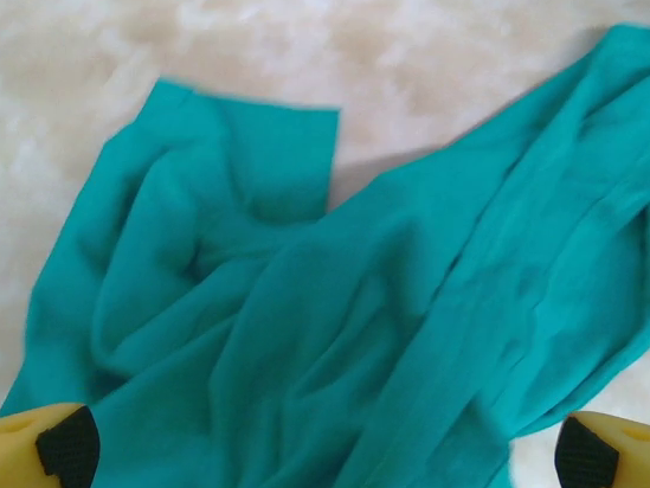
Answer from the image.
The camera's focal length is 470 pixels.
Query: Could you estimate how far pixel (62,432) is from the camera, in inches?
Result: About 3.2 in.
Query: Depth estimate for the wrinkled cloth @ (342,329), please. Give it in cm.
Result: About 16.8 cm.
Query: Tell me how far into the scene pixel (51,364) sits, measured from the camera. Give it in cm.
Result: About 17.4 cm.
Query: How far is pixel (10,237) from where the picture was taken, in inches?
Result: About 9.2 in.
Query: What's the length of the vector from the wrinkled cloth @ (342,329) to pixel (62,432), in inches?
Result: About 4.0 in.
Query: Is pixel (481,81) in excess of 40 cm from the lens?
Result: No.
